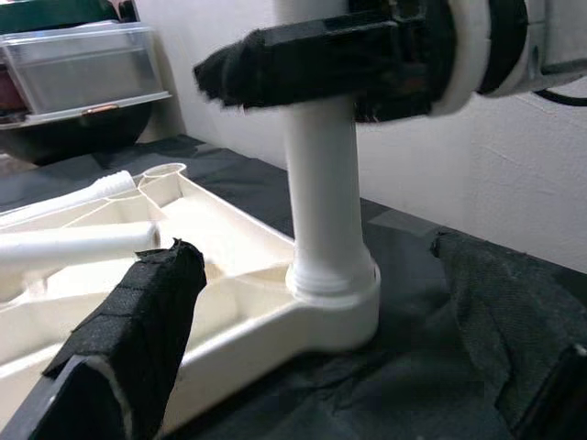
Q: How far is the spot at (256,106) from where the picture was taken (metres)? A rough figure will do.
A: 0.14 m
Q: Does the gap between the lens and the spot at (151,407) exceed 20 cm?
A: no
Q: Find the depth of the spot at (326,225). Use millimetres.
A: 204 mm
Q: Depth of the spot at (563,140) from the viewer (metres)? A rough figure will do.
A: 0.27 m
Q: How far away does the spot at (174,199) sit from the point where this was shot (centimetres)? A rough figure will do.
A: 47 cm
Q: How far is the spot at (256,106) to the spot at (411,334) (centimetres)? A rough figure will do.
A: 17 cm
